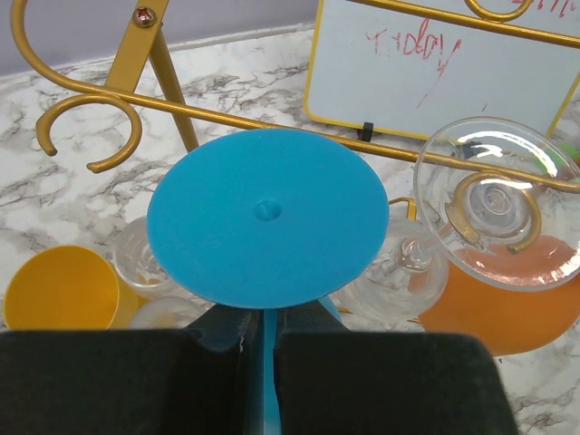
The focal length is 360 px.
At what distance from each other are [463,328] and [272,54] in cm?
50.1

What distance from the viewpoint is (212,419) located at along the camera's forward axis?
0.164 ft

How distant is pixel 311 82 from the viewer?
48.0 centimetres

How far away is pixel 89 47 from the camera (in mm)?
528

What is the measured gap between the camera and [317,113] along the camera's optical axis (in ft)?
1.648

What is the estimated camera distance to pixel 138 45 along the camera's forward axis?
0.145 m

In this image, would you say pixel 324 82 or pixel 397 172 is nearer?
pixel 324 82

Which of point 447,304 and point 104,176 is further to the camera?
point 104,176

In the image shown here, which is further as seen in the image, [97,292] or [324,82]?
[324,82]

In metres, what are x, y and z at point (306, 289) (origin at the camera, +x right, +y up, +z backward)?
(0.004, -0.018, -0.095)

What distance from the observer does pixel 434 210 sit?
12.5 centimetres

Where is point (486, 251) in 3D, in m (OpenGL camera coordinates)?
(0.068, -0.010, -0.125)

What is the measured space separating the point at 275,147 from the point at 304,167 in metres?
0.014

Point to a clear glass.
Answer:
[498, 199]

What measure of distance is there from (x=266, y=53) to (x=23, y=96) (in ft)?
1.197

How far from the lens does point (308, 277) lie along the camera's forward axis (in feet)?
0.320

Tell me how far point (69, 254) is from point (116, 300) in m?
0.098

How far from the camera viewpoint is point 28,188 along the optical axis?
46.3 centimetres
